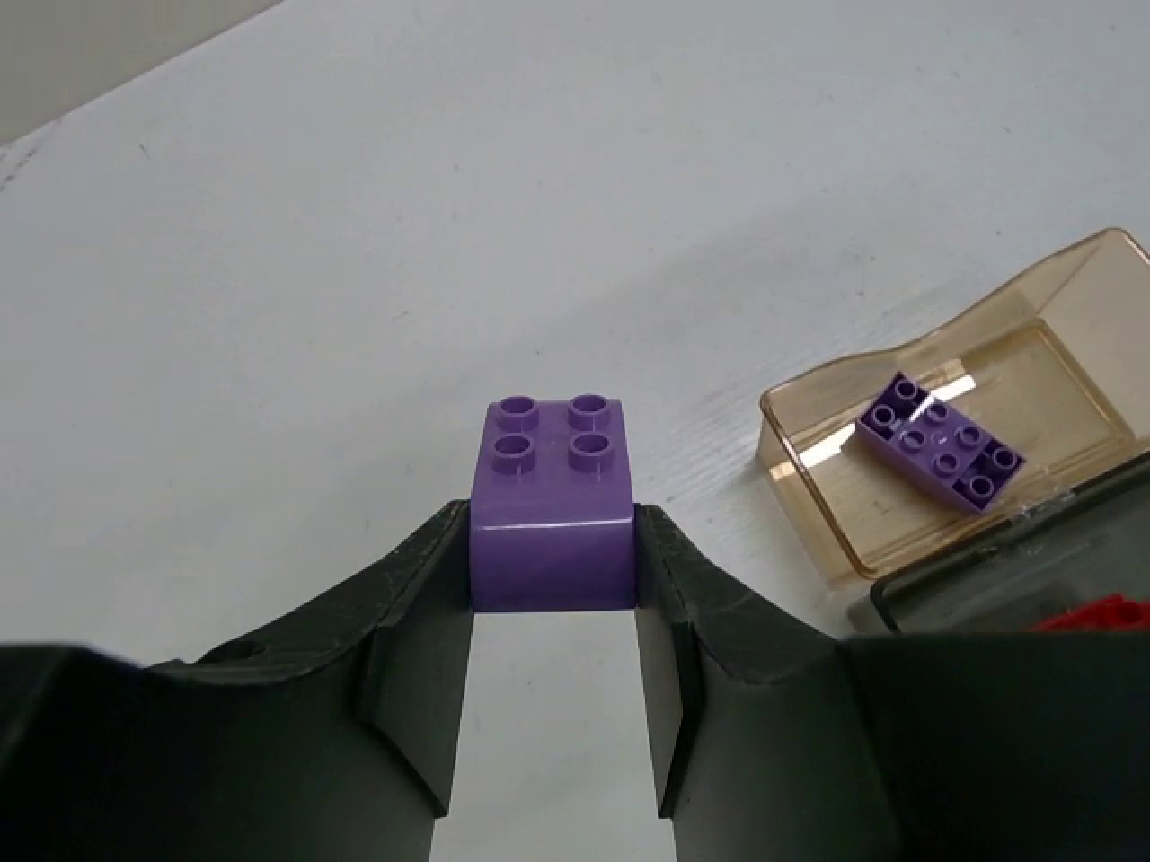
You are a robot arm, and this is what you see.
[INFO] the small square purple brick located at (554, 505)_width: 1.2 in
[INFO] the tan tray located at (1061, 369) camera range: 12.6 in
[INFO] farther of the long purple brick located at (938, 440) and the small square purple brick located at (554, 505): the long purple brick
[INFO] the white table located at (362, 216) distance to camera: 16.0 in
